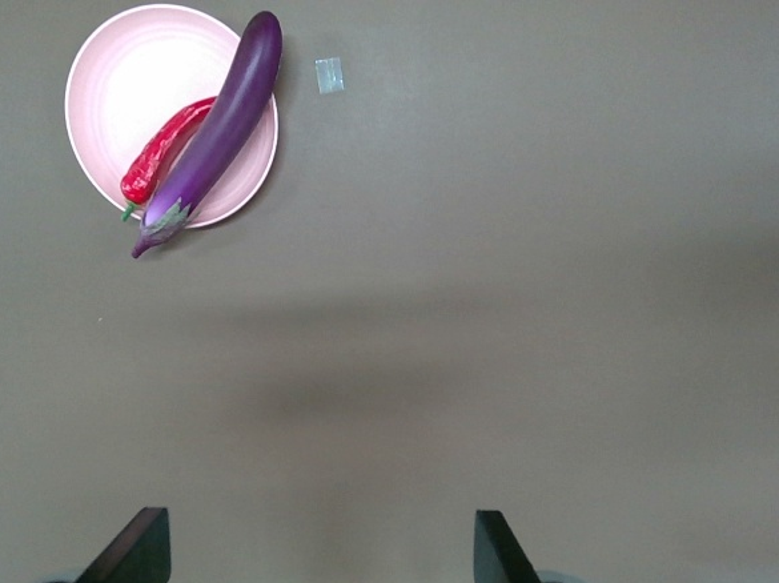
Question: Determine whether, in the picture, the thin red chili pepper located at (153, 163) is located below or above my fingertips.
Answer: The thin red chili pepper located at (153, 163) appears above the fingertips in the picture.

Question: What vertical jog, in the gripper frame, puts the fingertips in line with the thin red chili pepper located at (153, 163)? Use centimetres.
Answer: You'd move 18.7 cm up.

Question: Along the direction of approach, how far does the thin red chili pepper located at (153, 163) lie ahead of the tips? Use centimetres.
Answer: About 33.9 cm, forward only.

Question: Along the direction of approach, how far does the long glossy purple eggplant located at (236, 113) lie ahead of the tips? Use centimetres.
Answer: About 30.7 cm, forward only.

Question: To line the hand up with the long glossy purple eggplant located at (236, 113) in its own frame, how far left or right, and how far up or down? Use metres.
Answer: Go 0.096 m left and 0.222 m up.

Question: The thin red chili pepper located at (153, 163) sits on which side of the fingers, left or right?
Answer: Left, that's it.

